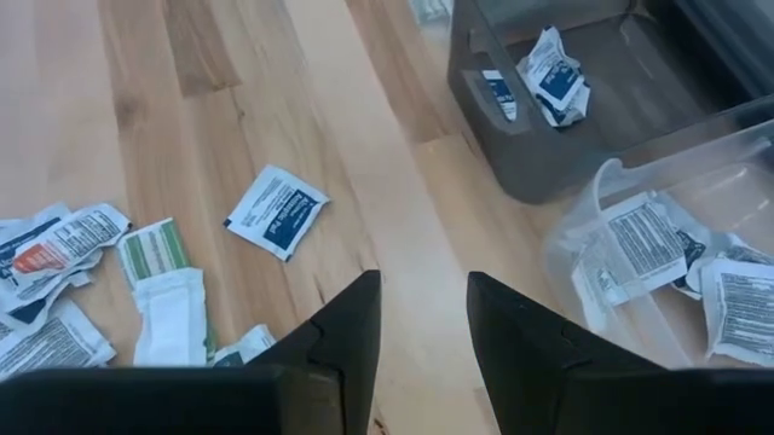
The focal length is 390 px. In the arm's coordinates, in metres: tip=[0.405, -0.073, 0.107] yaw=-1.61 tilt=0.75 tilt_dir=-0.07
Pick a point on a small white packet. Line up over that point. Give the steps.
Small white packet: at (278, 209)
Going straight down, the gripper lands at: (398, 332)
Error right in the image ≈ -0.072 m
Error up in the image ≈ 0.070 m
Image right, in the arm's axes = (cos(yaw), sin(yaw)) = (cos(-1.61), sin(-1.61)) = (-0.039, -0.999)
Image up, in the arm's axes = (-sin(yaw), cos(yaw)) = (0.999, -0.039)
Move = error right × image right + error up × image up = -0.072 × (-0.039, -0.999) + 0.070 × (0.999, -0.039) = (0.073, 0.069) m
New position = tip + move = (0.405, -0.073) + (0.073, 0.069) = (0.478, -0.004) m
Length of the move = √(0.073² + 0.069²) = 0.100 m
Lined up before the move (within 0.02 m)? 0.100 ≥ 0.02, so no
